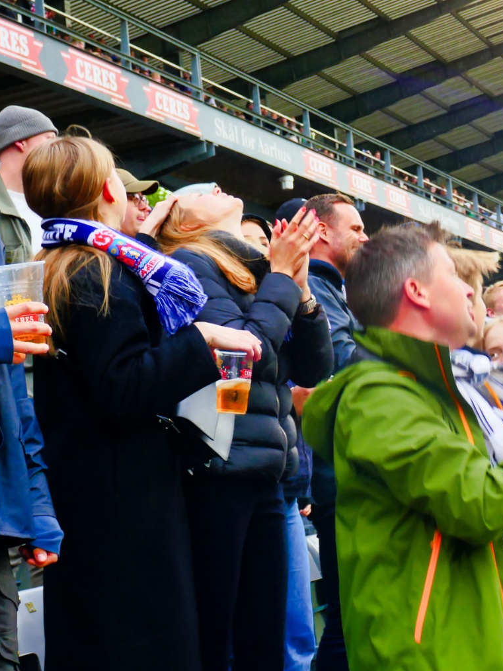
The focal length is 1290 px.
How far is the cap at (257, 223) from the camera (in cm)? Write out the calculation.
Edges: (242, 224), (269, 224)
Physical span: about 11.3 cm
Apparent span = 269 - 242 = 27 px
Depth = focal length * physical span / apparent span = 1290 * 11.3 / 27 = 539.9 cm
